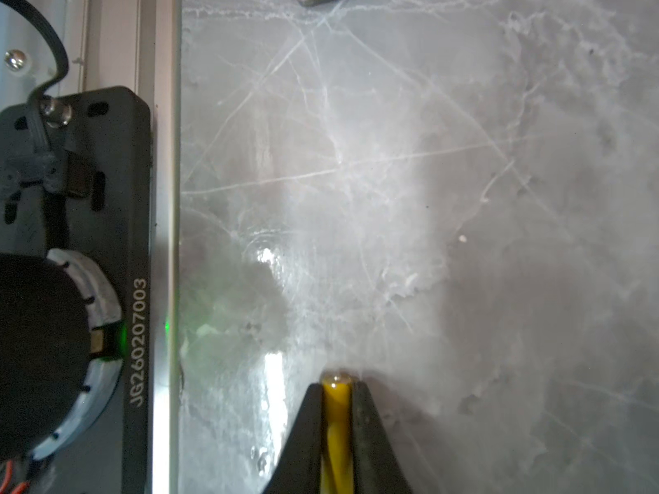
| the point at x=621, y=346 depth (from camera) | 9.1 cm |
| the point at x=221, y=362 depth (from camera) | 10.8 cm |
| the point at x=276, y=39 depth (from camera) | 12.4 cm |
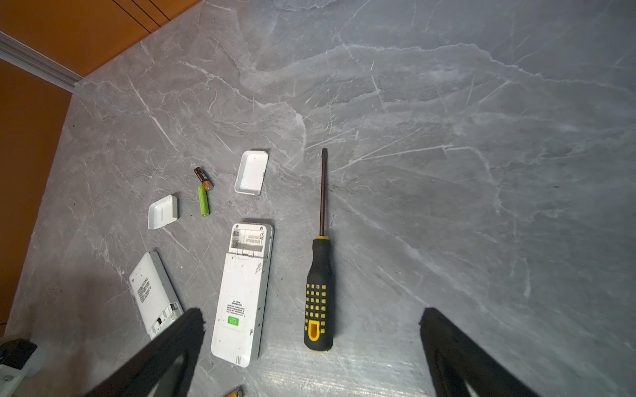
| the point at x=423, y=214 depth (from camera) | 20.8 cm |
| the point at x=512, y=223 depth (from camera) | 18.0 cm |
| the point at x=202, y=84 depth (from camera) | 39.7 cm |
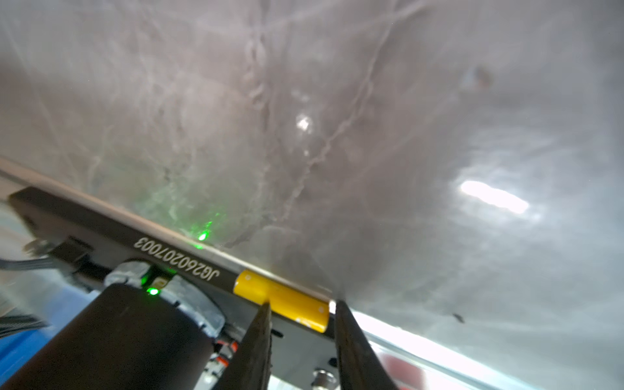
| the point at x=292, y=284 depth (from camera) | 9.7 cm |
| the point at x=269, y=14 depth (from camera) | 4.8 cm |
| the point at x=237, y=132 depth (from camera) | 6.6 cm |
